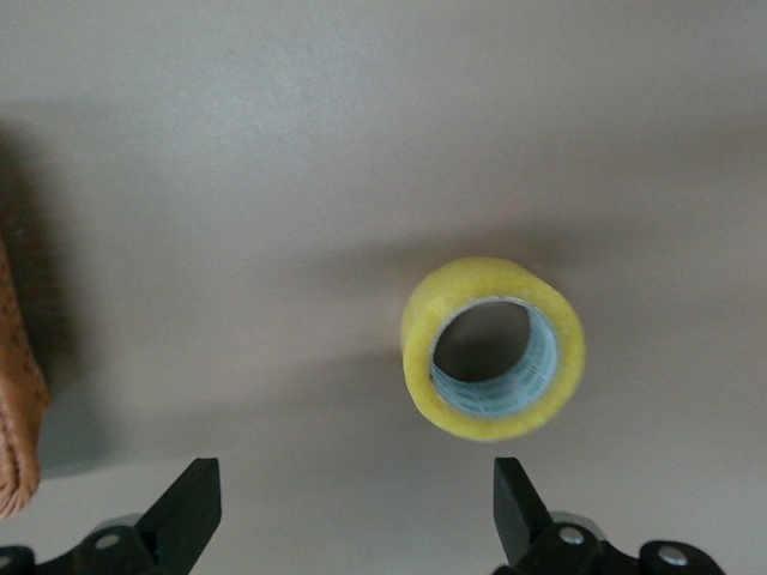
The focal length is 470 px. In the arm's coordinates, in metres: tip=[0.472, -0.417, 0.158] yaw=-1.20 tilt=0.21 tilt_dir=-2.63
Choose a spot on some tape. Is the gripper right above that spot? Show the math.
Tape: pixel (499, 407)
Where the gripper would land: (364, 315)
Gap right in the image ≈ 0.084 m
Gap up in the image ≈ -0.050 m
Image right, in the arm's axes = (cos(yaw), sin(yaw)) = (cos(-1.20), sin(-1.20)) = (0.362, -0.932)
Image up, in the arm's axes = (-sin(yaw), cos(yaw)) = (0.932, 0.362)
Move = gap right · image right + gap up · image up = 0.084 · (0.362, -0.932) + (-0.050) · (0.932, 0.362) = (-0.016, -0.096) m
Target = tip + move = (0.472, -0.417) + (-0.016, -0.096) = (0.456, -0.513) m
Length of the move = √((-0.016)² + (-0.096)²) = 0.097 m
Lined up (within 0.02 m)? 0.097 ≥ 0.02, so no
